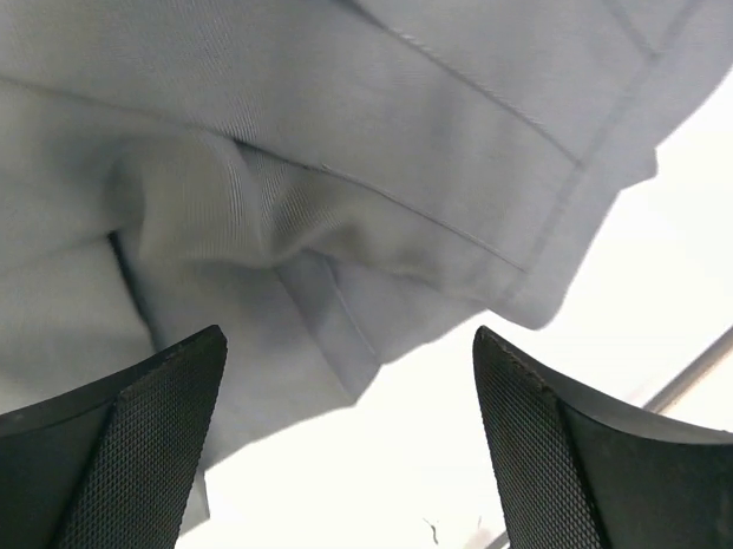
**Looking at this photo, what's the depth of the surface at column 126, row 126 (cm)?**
13.2 centimetres

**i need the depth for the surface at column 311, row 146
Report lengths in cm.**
15.0 centimetres

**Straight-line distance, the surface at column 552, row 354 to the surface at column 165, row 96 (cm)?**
22.6 centimetres

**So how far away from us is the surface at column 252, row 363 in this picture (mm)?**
188 millimetres

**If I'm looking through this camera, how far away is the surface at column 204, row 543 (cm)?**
22.8 centimetres

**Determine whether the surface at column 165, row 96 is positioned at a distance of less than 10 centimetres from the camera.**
No

